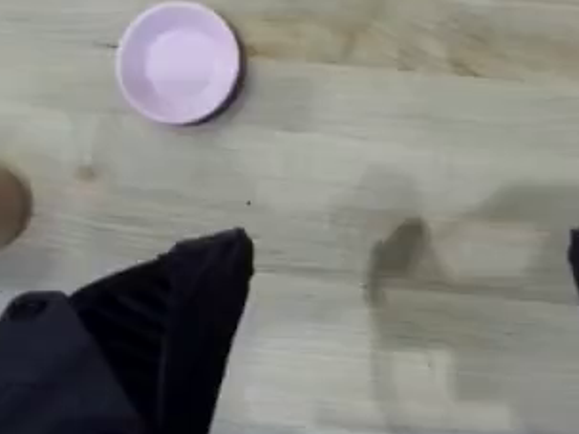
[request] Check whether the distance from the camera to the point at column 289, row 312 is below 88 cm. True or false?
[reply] true
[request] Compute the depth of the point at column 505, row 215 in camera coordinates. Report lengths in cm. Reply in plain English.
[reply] From where the picture was taken, the point at column 505, row 215 is about 42.0 cm away.
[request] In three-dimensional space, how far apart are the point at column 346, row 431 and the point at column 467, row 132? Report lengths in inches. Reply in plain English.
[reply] The estimated distance from the point at column 467, row 132 to the point at column 346, row 431 is 7.9 in.
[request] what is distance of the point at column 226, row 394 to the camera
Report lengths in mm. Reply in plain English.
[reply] The camera is separated from the point at column 226, row 394 by 455 mm.
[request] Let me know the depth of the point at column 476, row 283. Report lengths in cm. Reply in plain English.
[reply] Relative to the camera, the point at column 476, row 283 sits at a depth of 42.2 cm.
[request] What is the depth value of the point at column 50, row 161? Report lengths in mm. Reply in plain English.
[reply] From the viewpoint of this photo, the point at column 50, row 161 is 486 mm away.
